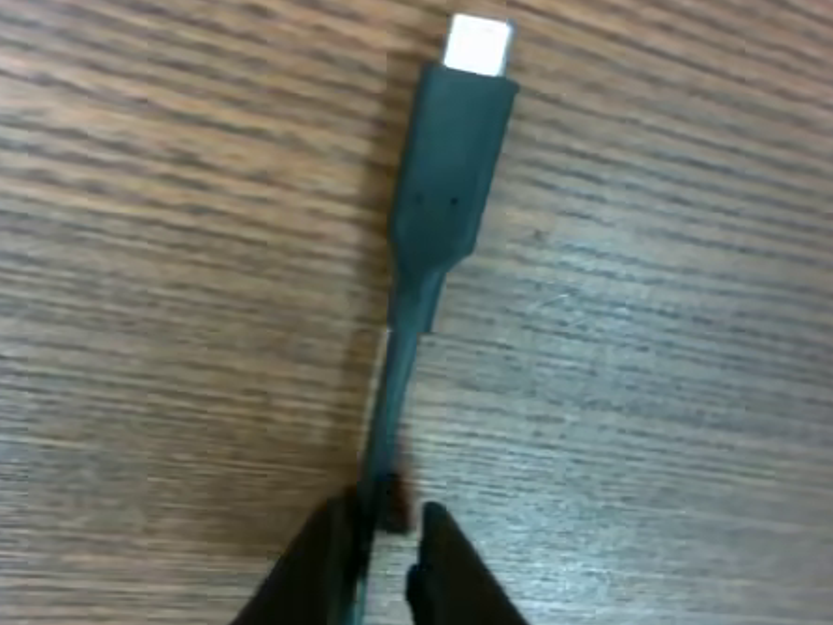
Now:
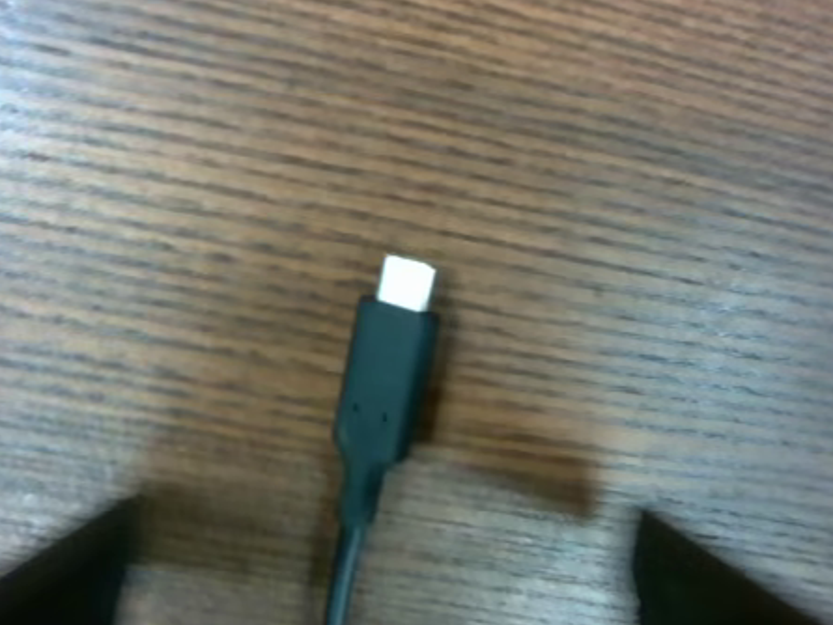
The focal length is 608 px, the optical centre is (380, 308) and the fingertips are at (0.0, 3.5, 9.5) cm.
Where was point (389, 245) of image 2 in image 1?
[454, 8]
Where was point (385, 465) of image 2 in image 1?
[452, 257]
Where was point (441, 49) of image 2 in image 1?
out of view
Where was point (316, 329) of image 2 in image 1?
[364, 109]
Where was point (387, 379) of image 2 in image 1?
[457, 161]
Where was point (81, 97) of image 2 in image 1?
out of view
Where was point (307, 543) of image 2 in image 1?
[342, 370]
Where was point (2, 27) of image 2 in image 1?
out of view
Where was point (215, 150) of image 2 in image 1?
out of view
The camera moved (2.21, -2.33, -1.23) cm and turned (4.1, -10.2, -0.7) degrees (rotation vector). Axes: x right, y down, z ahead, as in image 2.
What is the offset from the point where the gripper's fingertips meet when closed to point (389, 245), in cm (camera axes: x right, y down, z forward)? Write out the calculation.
Match in image 1: (454, 8)
Lens distortion: small
Without the rotation = (454, 8) rotated by (-4.1, 10.2, 0.7) degrees = (567, 52)
Shift in y = 52 − 245 = -193 px
Pixels from centre = 52 − 308 = -256 px
Depth = (focal length × move down − pixels from centre × move ahead) ÷ shift = (608 × (-2.33) − (-256) × (-1.23)) ÷ (-193) = (-1416.64 − 314.88) ÷ (-193) = -1731.52 ÷ (-193) = 9.0 cm
Right of the camera = (x − centre x) × depth ÷ focal length = (389 − 380) × 9.0 ÷ 608 = 0.1 cm
Down from the camera = (y − centre y) × depth ÷ focal length = (245 − 308) × 9.0 ÷ 608 = -0.9 cm
Offset = (right, down, depth) − fingertips = (0.1, -0.9, 9.0) − (0.0, 3.5, 9.5) = (0.1, -4.4, -0.5) cm
Would closing now pinch that exact spot? no
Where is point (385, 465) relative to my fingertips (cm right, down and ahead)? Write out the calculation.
Match in image 1: (452, 257)
Lens distortion: small
Without the rotation = (452, 257) rotated by (-4.1, 10.2, 0.7) degrees = (565, 301)
Shift in x = 565 − 385 = 180 px
Pixels from centre = 565 − 380 = 185 px
Depth = (focal length × move right − pixels from centre × move ahead) ÷ shift = (608 × 2.21 − 185 × (-1.23)) ÷ 180 = (1343.68 − (-227.55)) ÷ 180 = 1571.23 ÷ 180 = 8.7 cm
Right of the camera = (x − centre x) × depth ÷ focal length = (385 − 380) × 8.7 ÷ 608 = 0.1 cm
Down from the camera = (y − centre y) × depth ÷ focal length = (465 − 308) × 8.7 ÷ 608 = 2.2 cm
Offset = (right, down, depth) − fingertips = (0.1, 2.2, 8.7) − (0.0, 3.5, 9.5) = (0.1, -1.3, -0.8) cm
Would closing now pinch that exact spot? maybe
